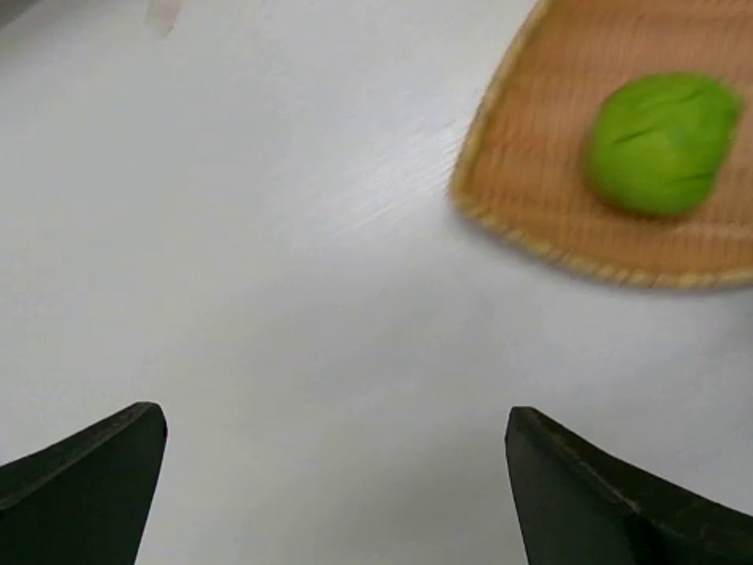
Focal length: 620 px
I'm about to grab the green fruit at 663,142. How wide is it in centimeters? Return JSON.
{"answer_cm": 6}

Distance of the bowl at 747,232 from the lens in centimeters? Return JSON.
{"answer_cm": 33}

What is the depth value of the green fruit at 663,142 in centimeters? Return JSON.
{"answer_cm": 29}

